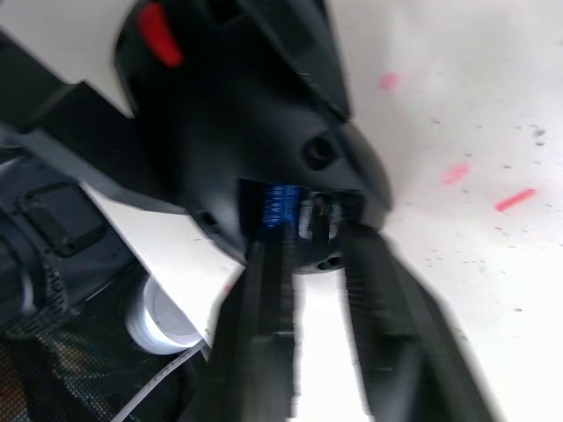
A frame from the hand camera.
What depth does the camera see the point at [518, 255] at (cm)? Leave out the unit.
10.8
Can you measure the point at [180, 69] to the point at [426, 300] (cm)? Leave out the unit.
8.2
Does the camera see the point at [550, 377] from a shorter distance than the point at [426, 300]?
No
